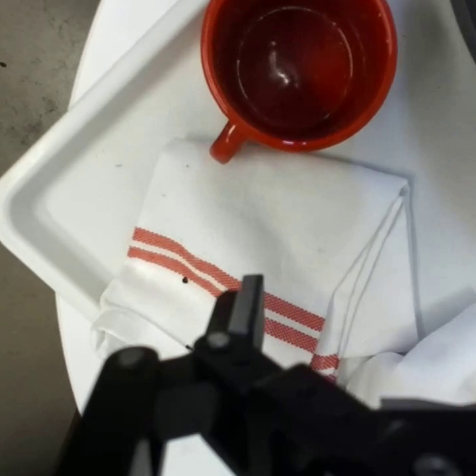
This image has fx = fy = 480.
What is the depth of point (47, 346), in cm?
117.2
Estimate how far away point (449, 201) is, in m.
0.331
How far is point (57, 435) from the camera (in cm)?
124.7
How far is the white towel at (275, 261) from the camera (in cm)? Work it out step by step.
Physical size ≈ 19.3 cm
Endpoints: (129, 247), (410, 274)
Apparent size = √((410 − 129)² + (274 − 247)²) = 282 px
Distance = focal length × physical size / apparent size = 480 × 19.3 / 282 = 32.9 cm
